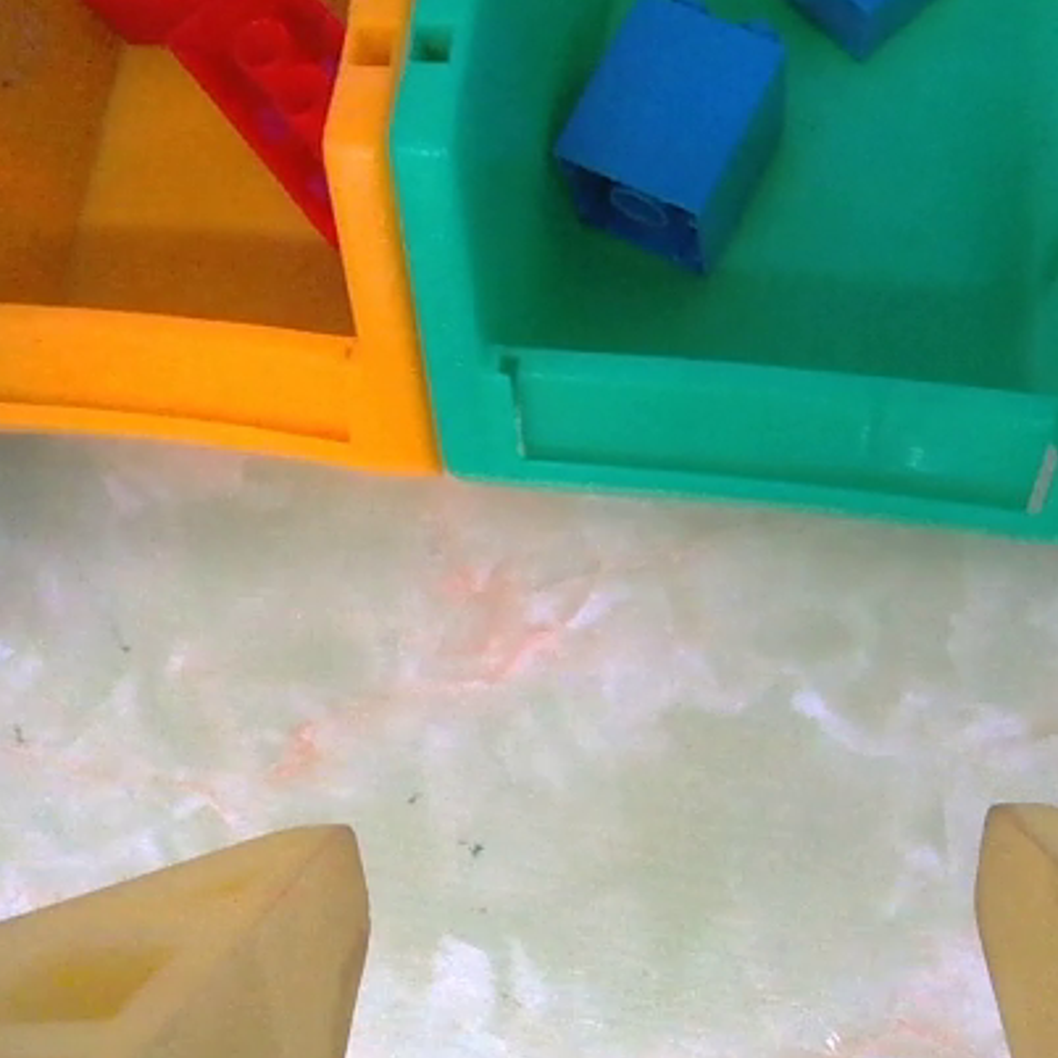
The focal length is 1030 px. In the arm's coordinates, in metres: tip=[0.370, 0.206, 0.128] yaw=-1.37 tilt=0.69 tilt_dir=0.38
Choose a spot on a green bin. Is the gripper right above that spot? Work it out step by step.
Green bin: pixel (804, 422)
Where the gripper would land: (751, 782)
Offset right in the image ≈ 0.014 m
Offset up in the image ≈ 0.060 m
Image right, in the arm's axes = (cos(yaw), sin(yaw)) = (cos(-1.37), sin(-1.37)) = (0.199, -0.980)
Image up, in the arm's axes = (-sin(yaw), cos(yaw)) = (0.980, 0.199)
Move = offset right × image right + offset up × image up = 0.014 × (0.199, -0.980) + 0.060 × (0.980, 0.199) = (0.062, -0.002) m
New position = tip + move = (0.370, 0.206) + (0.062, -0.002) = (0.432, 0.204) m
Length of the move = √(0.062² + (-0.002)²) = 0.062 m
Lined up (within 0.02 m)? 0.062 ≥ 0.02, so no
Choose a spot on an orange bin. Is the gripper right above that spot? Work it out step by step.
Orange bin: pixel (114, 369)
Where the gripper would land: (751, 782)
Offset right in the image ≈ -0.114 m
Offset up in the image ≈ 0.079 m
Image right, in the arm's axes = (cos(yaw), sin(yaw)) = (cos(-1.37), sin(-1.37)) = (0.199, -0.980)
Image up, in the arm's axes = (-sin(yaw), cos(yaw)) = (0.980, 0.199)
Move = offset right × image right + offset up × image up = -0.114 × (0.199, -0.980) + 0.079 × (0.980, 0.199) = (0.055, 0.127) m
New position = tip + move = (0.370, 0.206) + (0.055, 0.127) = (0.425, 0.333) m
Length of the move = √(0.055² + 0.127²) = 0.138 m
Lined up (within 0.02 m)? 0.138 ≥ 0.02, so no
